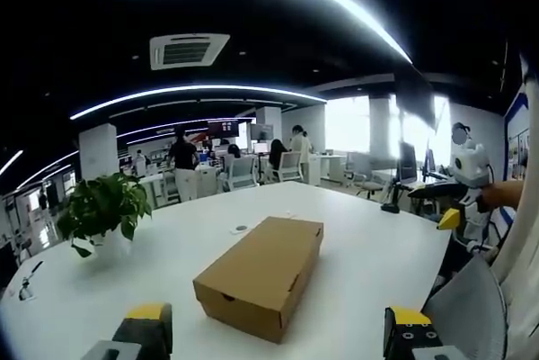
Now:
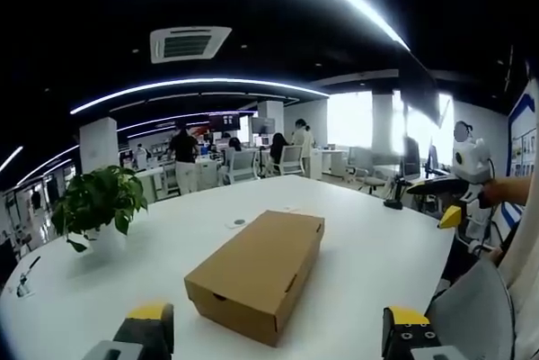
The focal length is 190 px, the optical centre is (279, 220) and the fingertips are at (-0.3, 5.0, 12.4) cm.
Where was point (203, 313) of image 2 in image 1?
[209, 313]
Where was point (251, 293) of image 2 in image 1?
[258, 293]
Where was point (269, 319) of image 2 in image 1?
[274, 316]
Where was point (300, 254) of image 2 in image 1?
[302, 256]
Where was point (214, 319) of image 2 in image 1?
[220, 319]
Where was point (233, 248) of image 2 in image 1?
[238, 253]
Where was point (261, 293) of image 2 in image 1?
[267, 292]
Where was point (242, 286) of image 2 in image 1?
[248, 286]
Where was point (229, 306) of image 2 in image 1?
[236, 306]
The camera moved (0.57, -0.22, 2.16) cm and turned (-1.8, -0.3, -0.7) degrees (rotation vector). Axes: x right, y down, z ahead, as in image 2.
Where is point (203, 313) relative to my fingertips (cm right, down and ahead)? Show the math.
In image 1: (209, 313)
Lens distortion: too large to triangulate
Estimated depth ~ 28.5 cm
Right of the camera ~ -13.3 cm
Down from the camera ~ 16.2 cm
Offset = (right, down, depth) - fingertips = (-13.3, 16.2, 28.5) - (-0.3, 5.0, 12.4) = (-13.0, 11.2, 16.1) cm
Is that point where the fingertips would close? no
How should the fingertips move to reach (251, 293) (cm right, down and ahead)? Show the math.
In image 1: (258, 293)
Lens distortion: small
Corrected for the turn = (258, 293) rotated by (1.8, 0.3, 0.7) degrees = (258, 286)
Disparity in x = 258 - 251 = 7 px, too small to triangulate
Estimated depth ~ 23.4 cm
Right of the camera ~ -3.6 cm
Down from the camera ~ 9.6 cm
Offset = (right, down, depth) - fingertips = (-3.6, 9.6, 23.4) - (-0.3, 5.0, 12.4) = (-3.3, 4.6, 11.0) cm
Is that point where the fingertips would close? no
